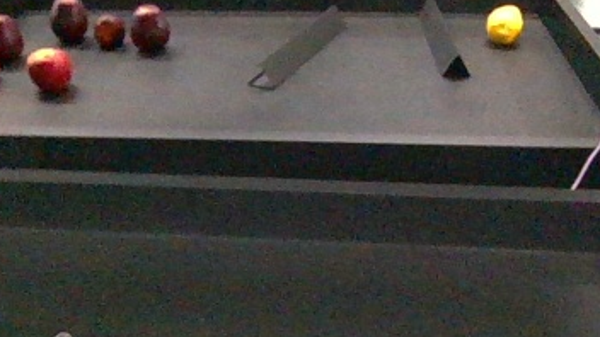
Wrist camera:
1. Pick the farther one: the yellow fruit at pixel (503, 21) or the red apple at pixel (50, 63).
yellow fruit
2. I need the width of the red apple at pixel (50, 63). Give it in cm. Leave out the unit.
7.2
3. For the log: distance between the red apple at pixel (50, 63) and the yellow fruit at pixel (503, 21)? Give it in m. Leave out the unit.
0.858
